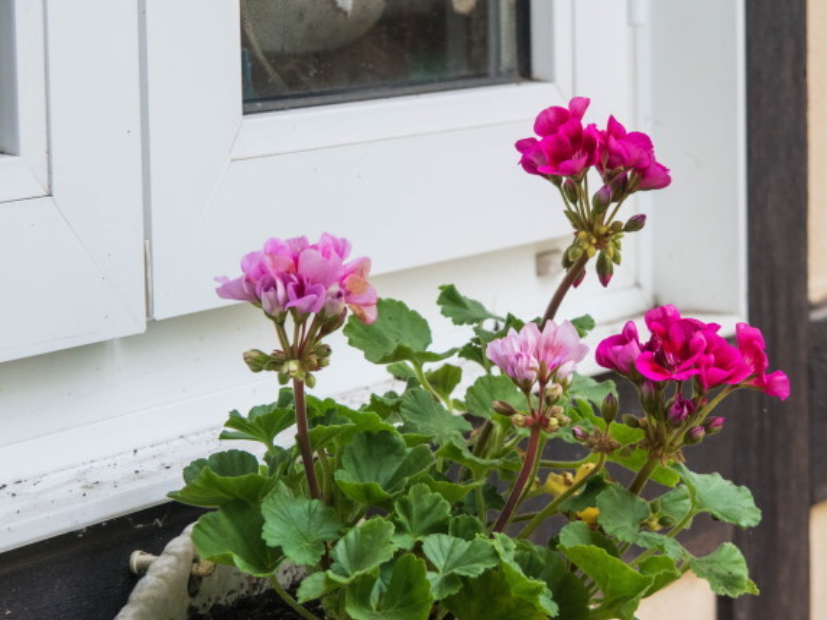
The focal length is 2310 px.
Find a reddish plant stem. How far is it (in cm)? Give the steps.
Position in the image: (304, 438)
Opposite edges: (295, 379), (314, 497)
Apparent size = sqrt((314 - 295)**2 + (497 - 379)**2) = 120 px
Physical size ~ 5.8 cm
Depth = focal length * physical size / apparent size = 2310 * 5.8 / 120 = 111.7 cm
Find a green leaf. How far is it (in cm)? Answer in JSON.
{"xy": [487, 614], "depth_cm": 112.1}
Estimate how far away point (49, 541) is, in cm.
121.7
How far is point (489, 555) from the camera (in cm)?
109.4
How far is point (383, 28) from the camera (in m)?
1.468
